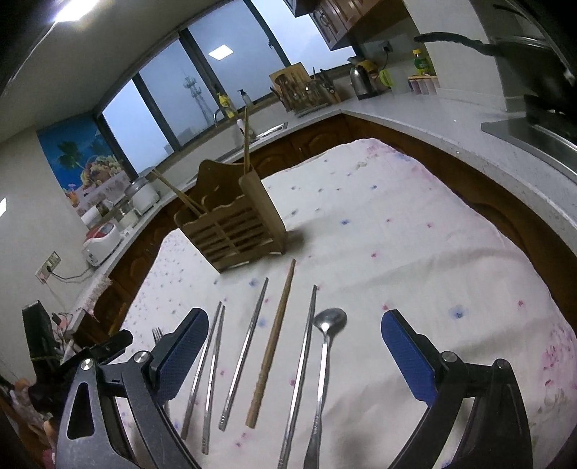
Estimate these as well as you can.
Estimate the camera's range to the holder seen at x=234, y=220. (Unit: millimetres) Approximately 312 mm.
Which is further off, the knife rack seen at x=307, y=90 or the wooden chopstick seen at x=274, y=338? My answer is the knife rack.
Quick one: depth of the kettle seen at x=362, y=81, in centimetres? The depth is 95.7 cm.
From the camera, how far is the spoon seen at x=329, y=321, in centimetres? I'd say 21.1 cm.
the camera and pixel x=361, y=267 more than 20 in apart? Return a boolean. false
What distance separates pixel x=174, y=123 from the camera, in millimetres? I'd say 1623 mm.
